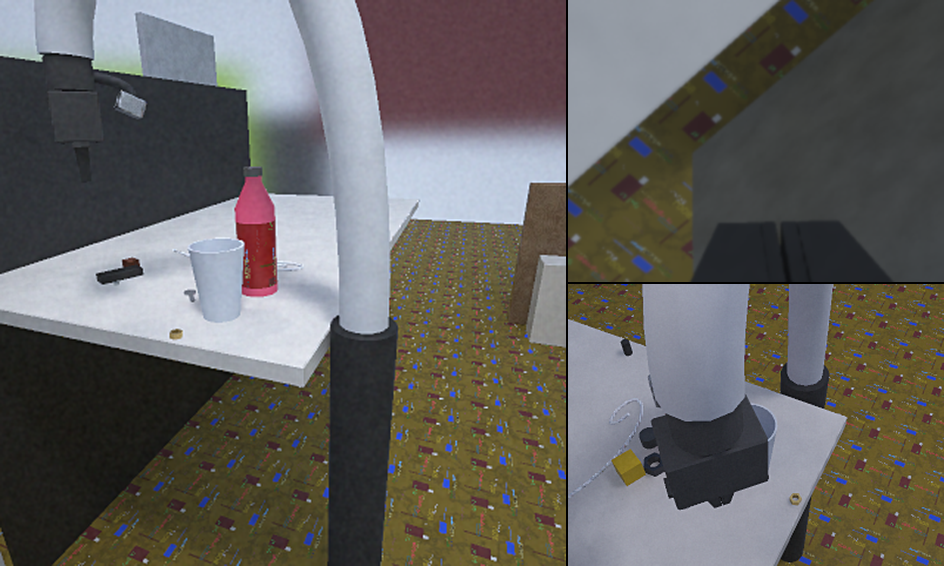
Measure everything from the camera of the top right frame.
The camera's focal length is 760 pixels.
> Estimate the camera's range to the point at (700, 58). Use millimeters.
About 316 millimeters.
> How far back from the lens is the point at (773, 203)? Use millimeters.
About 944 millimeters.
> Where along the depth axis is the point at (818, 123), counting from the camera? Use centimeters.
About 99.5 centimeters.
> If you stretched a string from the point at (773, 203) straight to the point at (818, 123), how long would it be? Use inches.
About 4.9 inches.
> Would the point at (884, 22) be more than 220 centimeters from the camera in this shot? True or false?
False.
